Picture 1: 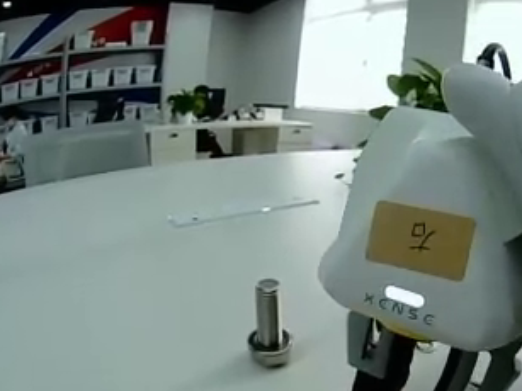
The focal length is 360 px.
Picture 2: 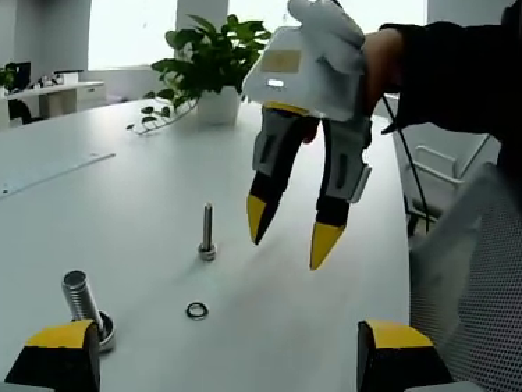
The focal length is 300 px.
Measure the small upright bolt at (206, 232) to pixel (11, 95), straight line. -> approximately 3.25 m
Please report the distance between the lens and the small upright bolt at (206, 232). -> approximately 0.29 m
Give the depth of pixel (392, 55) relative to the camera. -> approximately 0.23 m
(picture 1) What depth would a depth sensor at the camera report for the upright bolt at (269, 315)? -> approximately 0.25 m
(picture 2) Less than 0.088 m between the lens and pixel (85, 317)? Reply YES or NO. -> NO
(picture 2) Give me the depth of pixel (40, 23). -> approximately 3.66 m
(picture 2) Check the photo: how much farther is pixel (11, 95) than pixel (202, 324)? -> approximately 1.88 m
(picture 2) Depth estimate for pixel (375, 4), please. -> approximately 1.96 m
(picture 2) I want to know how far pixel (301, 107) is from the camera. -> approximately 0.17 m
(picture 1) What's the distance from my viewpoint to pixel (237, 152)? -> approximately 4.08 m
